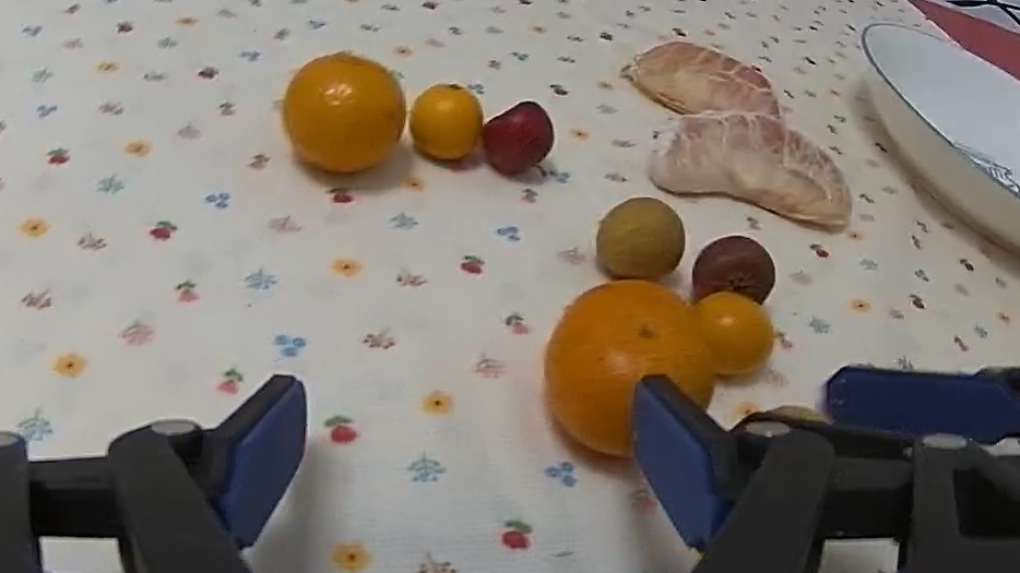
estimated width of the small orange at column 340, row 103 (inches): 1.5
